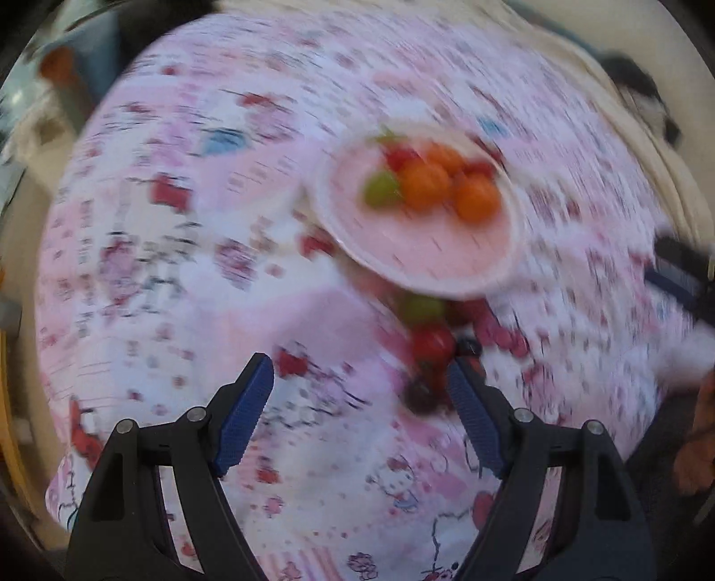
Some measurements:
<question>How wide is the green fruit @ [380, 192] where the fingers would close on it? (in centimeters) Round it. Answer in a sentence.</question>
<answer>Edge to edge, the green fruit @ [380, 192] spans 3 cm.</answer>
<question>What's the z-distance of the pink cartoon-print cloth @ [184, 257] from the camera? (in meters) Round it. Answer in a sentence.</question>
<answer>The pink cartoon-print cloth @ [184, 257] sits 0.18 m from the camera.</answer>
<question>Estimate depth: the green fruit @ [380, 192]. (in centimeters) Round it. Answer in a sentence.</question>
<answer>Looking through the camera, the green fruit @ [380, 192] is about 21 cm away.</answer>
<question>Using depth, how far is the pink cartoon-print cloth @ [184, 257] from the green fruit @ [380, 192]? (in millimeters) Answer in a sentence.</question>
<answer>Measured point to point, the pink cartoon-print cloth @ [184, 257] and the green fruit @ [380, 192] are 164 mm apart.</answer>
